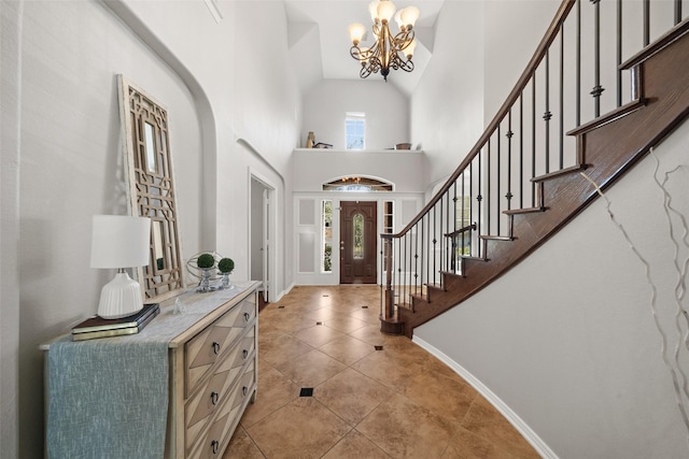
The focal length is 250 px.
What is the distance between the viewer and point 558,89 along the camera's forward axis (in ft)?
7.86

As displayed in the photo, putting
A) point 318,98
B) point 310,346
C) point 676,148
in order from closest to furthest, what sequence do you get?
point 676,148, point 310,346, point 318,98

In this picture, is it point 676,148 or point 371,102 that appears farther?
point 371,102

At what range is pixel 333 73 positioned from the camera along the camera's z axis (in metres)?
6.82

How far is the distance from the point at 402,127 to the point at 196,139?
610 cm

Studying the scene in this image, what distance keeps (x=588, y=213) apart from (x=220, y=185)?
2.60m

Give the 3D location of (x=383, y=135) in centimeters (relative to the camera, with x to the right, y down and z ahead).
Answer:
(112, -266, 708)

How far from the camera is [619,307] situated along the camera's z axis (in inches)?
43.3

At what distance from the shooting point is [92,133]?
1.23 m

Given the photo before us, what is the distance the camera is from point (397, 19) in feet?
11.3

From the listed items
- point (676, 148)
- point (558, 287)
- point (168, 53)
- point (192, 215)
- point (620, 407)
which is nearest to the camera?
point (676, 148)

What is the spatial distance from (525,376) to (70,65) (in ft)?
9.78

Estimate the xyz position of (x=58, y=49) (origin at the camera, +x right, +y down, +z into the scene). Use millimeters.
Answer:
(-1239, -779, 1080)

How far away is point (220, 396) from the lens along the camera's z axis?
1345mm

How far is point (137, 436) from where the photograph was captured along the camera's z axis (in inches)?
37.4

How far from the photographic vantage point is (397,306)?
316 centimetres

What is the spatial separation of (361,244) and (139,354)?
5.29 m

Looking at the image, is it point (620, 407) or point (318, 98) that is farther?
point (318, 98)

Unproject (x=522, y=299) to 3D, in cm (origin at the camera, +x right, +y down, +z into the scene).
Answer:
(116, 46, 163)

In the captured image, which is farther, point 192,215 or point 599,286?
point 192,215

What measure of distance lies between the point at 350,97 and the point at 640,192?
714cm

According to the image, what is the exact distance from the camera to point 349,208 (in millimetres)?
6012

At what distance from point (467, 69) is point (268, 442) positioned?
16.0ft
